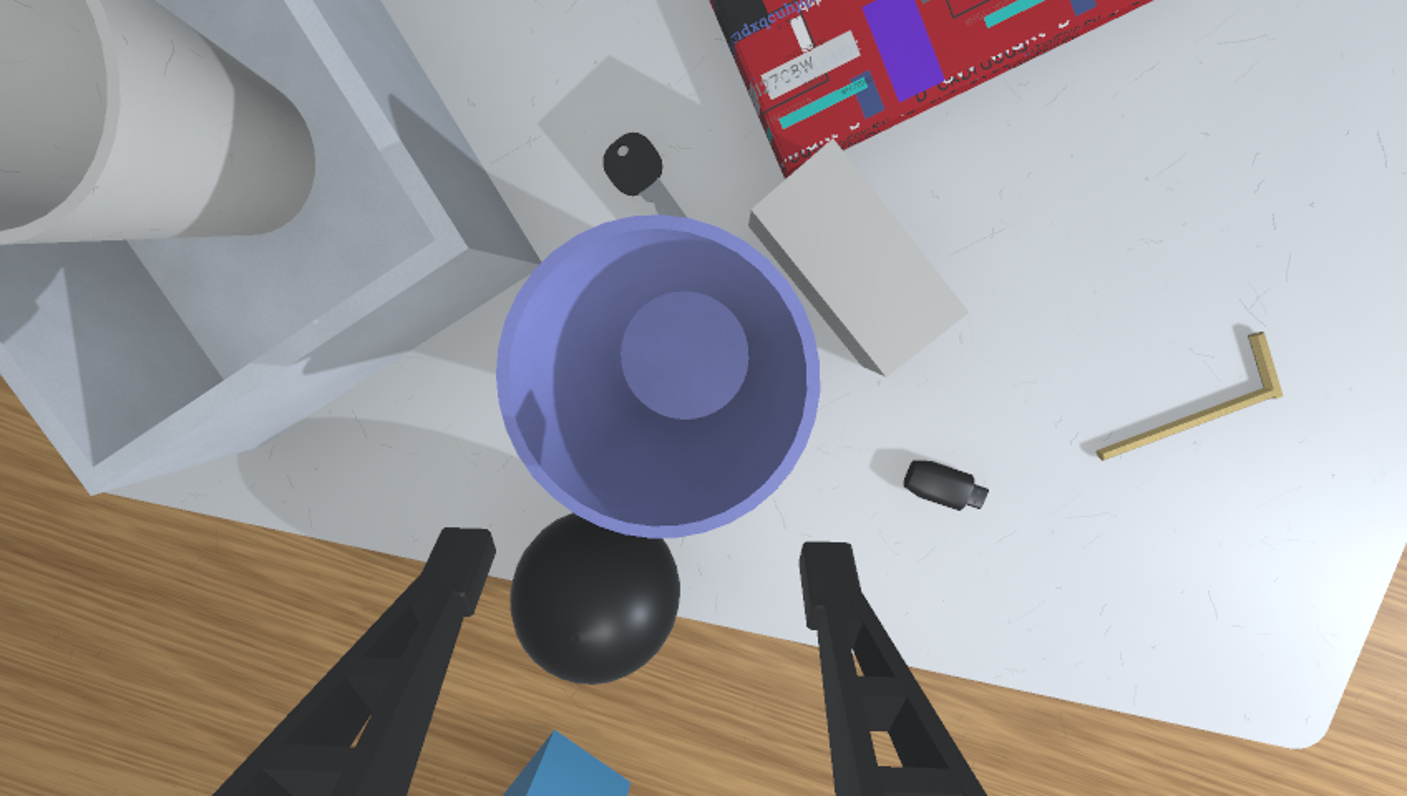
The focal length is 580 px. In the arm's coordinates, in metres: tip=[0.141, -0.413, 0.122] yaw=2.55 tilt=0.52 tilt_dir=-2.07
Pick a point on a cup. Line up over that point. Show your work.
Cup: pixel (657, 377)
Spot straight below the gripper: (667, 492)
Offset right in the picture: about -0.011 m
Offset up in the picture: about 0.023 m
Picture right, in the arm's axes = (cos(yaw), sin(yaw)) = (cos(2.55), sin(2.55)) = (-0.830, 0.558)
Picture up, in the arm's axes = (-sin(yaw), cos(yaw)) = (-0.558, -0.830)
Move = offset right * picture right + offset up * picture up = -0.011 * (-0.830, 0.558) + 0.023 * (-0.558, -0.830) = (-0.004, -0.025) m
Goal = tip + move = (0.141, -0.413) + (-0.004, -0.025) = (0.137, -0.438) m
Distance to move = sqrt((-0.004)^2 + (-0.025)^2) = 0.025 m
Lined up before moving (within 0.02 m)? 0.025 >= 0.02, so no
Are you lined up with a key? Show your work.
Key: pixel (639, 173)
Spot straight below the gripper: (667, 492)
Offset right in the picture: about -0.020 m
Offset up in the picture: about 0.094 m
Picture right, in the arm's axes = (cos(yaw), sin(yaw)) = (cos(2.55), sin(2.55)) = (-0.830, 0.558)
Picture up, in the arm's axes = (-sin(yaw), cos(yaw)) = (-0.558, -0.830)
Move = offset right * picture right + offset up * picture up = -0.020 * (-0.830, 0.558) + 0.094 * (-0.558, -0.830) = (-0.036, -0.089) m
Goal = tip + move = (0.141, -0.413) + (-0.036, -0.089) = (0.105, -0.502) m
Distance to move = sqrt((-0.036)^2 + (-0.089)^2) = 0.096 m
Lined up (within 0.02 m)? 0.096 >= 0.02, so no
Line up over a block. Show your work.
Block: pixel (855, 262)
Spot straight below the gripper: (667, 492)
Offset right in the picture: about 0.051 m
Offset up in the picture: about 0.064 m
Picture right, in the arm's axes = (cos(yaw), sin(yaw)) = (cos(2.55), sin(2.55)) = (-0.830, 0.558)
Picture up, in the arm's axes = (-sin(yaw), cos(yaw)) = (-0.558, -0.830)
Move = offset right * picture right + offset up * picture up = 0.051 * (-0.830, 0.558) + 0.064 * (-0.558, -0.830) = (-0.078, -0.025) m
Goal = tip + move = (0.141, -0.413) + (-0.078, -0.025) = (0.063, -0.438) m
Distance to move = sqrt((-0.078)^2 + (-0.025)^2) = 0.082 m
Lined up before moving (within 0.02 m)? 0.082 >= 0.02, so no
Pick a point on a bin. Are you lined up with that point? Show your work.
Bin: pixel (238, 297)
Spot straight below the gripper: (667, 492)
Offset right in the picture: about -0.169 m
Offset up in the picture: about 0.045 m
Picture right, in the arm's axes = (cos(yaw), sin(yaw)) = (cos(2.55), sin(2.55)) = (-0.830, 0.558)
Picture up, in the arm's axes = (-sin(yaw), cos(yaw)) = (-0.558, -0.830)
Move = offset right * picture right + offset up * picture up = -0.169 * (-0.830, 0.558) + 0.045 * (-0.558, -0.830) = (0.115, -0.132) m
Goal = tip + move = (0.141, -0.413) + (0.115, -0.132) = (0.256, -0.545) m
Distance to move = sqrt(0.115^2 + (-0.132)^2) = 0.175 m
Lined up (within 0.02 m)? 0.175 >= 0.02, so no
